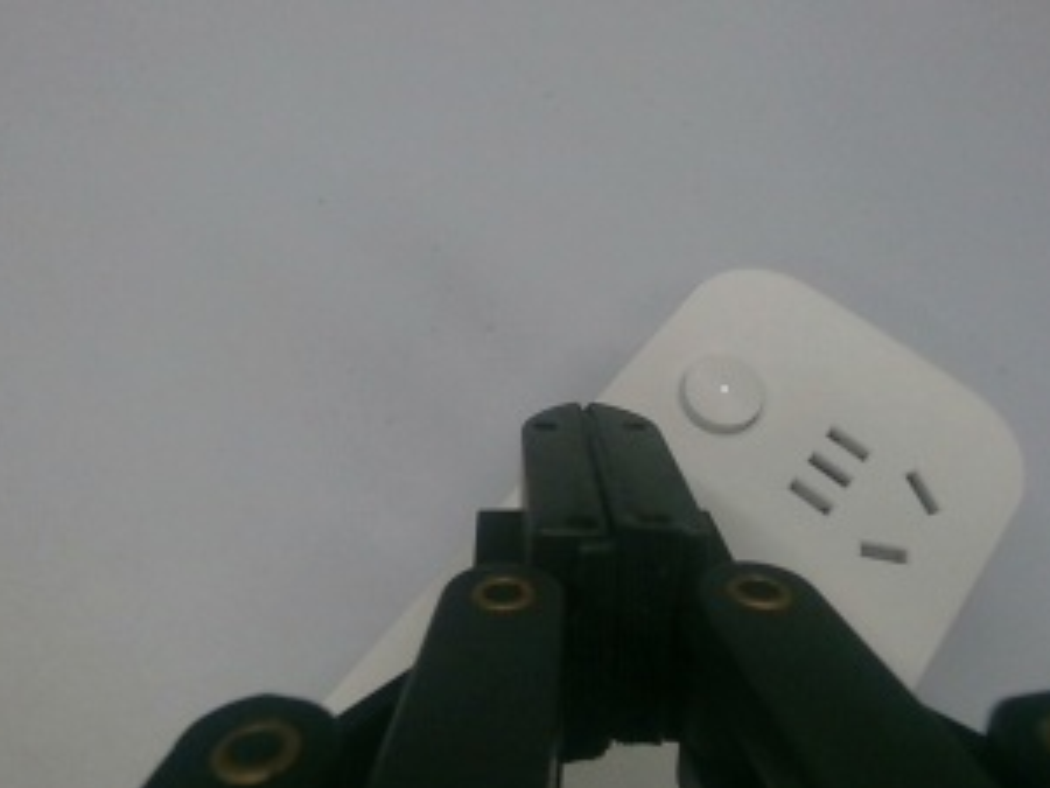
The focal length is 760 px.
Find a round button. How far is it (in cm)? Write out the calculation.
Location: (722, 390)
Edges: (680, 394), (764, 394)
Apparent span = 764 − 680 = 84 px
Actual span ≈ 1.5 cm
Depth = focal length × actual span ÷ apparent span = 760 × 1.5 ÷ 84 = 13.6 cm
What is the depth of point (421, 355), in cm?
17.0
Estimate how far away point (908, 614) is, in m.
0.117
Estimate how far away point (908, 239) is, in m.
0.188
